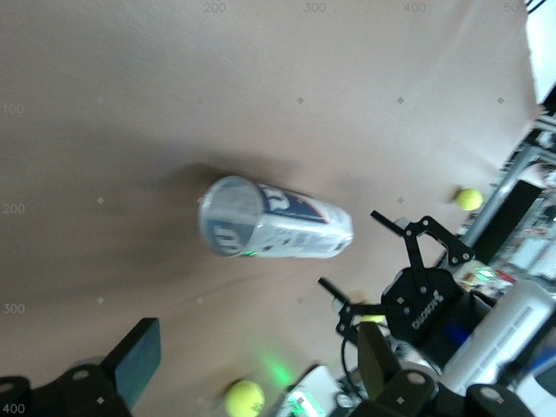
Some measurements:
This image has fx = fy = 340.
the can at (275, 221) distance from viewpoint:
0.293 m
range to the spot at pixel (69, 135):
0.217 m
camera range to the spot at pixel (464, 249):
0.386 m
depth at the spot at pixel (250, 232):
0.279 m
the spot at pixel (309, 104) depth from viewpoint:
0.359 m
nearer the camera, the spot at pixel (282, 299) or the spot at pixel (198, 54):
the spot at pixel (198, 54)
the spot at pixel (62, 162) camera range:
0.223 m
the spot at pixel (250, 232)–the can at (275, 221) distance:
0.027 m
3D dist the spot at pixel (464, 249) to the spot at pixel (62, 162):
0.400 m
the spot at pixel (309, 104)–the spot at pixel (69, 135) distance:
0.230 m
